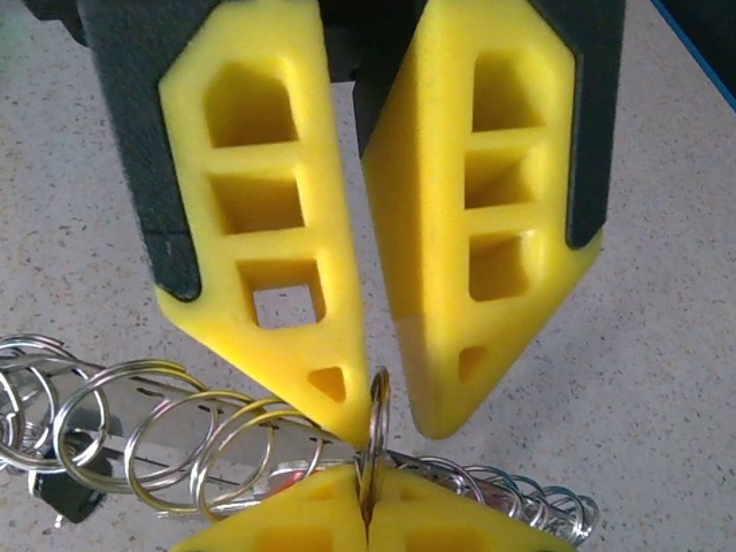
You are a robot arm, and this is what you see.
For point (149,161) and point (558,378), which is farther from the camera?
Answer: point (558,378)
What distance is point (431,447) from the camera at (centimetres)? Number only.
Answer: 28.1
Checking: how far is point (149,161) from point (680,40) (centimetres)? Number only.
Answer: 73.7
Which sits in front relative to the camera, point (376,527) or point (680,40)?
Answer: point (376,527)
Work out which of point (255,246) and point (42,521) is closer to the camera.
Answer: point (255,246)
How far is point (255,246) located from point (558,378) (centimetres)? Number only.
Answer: 30.0
